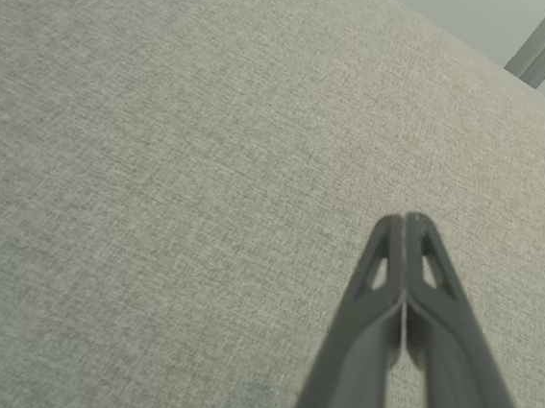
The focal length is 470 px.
- Straight-line distance, the spot at (424,165) to the spot at (320,94) in m? Digits only.
= 0.067
- farther from camera: the spot at (216,178) or the spot at (320,94)?
= spot at (320,94)
- Is the spot at (424,165) nearer the camera than the spot at (138,260) is?
= no
- Is it the case that the spot at (46,369) is closer to the camera than the spot at (14,157)?
= yes
- What's the camera depth reading for the spot at (207,145) in m? Digits only.
= 0.206
- In the actual world, the spot at (216,178) is how far from the spot at (138,260) in m? Digits only.
= 0.045
